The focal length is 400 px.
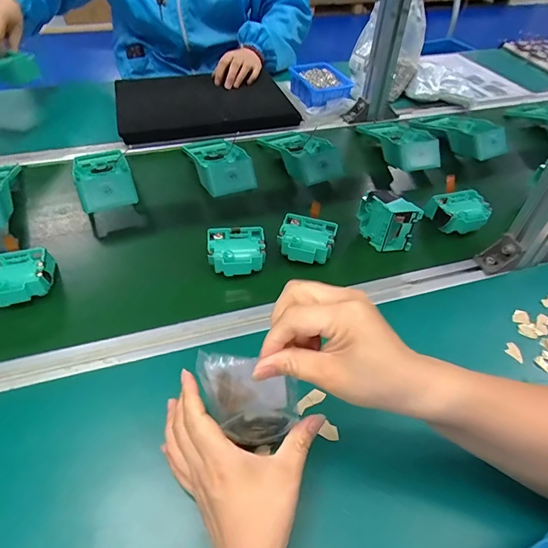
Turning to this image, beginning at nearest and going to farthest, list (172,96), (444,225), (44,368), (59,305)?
(44,368) < (59,305) < (444,225) < (172,96)

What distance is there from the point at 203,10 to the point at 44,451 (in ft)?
3.15

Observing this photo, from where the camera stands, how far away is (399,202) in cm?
53.3

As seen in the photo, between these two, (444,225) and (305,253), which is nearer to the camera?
(305,253)

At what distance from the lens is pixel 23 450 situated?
1.209 ft

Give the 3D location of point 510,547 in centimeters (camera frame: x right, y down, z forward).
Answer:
(20.6, 23.8, 34.8)

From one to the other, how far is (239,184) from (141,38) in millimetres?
656

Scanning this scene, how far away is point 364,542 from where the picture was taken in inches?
13.94

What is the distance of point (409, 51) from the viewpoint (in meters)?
0.91

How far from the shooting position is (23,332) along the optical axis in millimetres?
468

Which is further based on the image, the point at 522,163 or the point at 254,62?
the point at 254,62

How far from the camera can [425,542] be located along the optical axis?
35.7 cm

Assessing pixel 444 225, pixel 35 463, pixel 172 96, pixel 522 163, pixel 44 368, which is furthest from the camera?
pixel 172 96

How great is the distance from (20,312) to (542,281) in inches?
26.02

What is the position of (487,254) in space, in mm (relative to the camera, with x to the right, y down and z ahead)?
(296, -27, 554)

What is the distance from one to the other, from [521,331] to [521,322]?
0.51 inches

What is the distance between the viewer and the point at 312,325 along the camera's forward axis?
10.45 inches

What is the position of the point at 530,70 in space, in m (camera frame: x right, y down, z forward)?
(0.656, -0.520, 1.025)

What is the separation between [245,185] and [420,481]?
17.69 inches

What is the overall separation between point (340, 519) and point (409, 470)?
0.08 meters

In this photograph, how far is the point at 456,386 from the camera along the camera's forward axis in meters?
0.28

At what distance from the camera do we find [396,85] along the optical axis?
2.808ft
